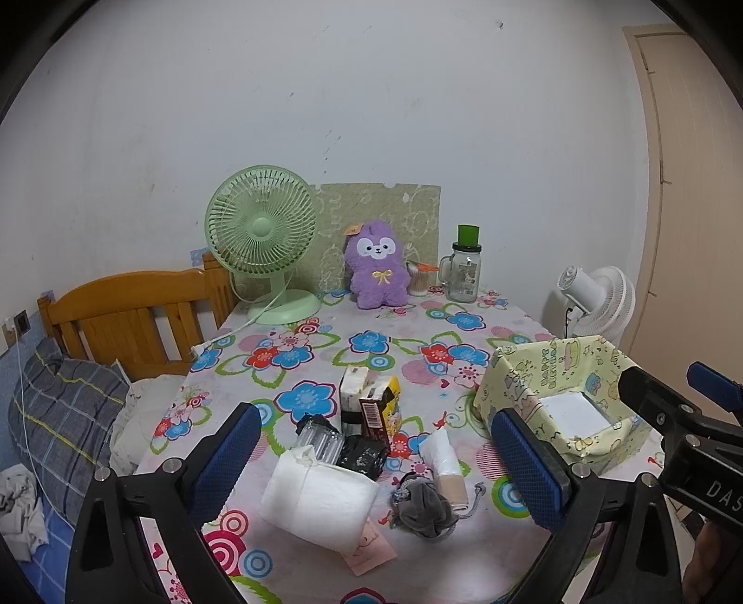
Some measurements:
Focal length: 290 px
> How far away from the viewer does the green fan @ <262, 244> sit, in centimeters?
The green fan @ <262, 244> sits about 46.7 centimeters away.
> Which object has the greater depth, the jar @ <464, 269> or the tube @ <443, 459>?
That's the jar.
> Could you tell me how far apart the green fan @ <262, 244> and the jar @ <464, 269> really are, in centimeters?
Best guess: 45.3 centimeters.
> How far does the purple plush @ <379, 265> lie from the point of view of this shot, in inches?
Around 24.9 inches.
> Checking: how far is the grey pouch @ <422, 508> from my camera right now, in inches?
Roughly 7.3 inches from the viewpoint.
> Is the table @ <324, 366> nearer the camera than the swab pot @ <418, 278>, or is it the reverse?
The table is closer.
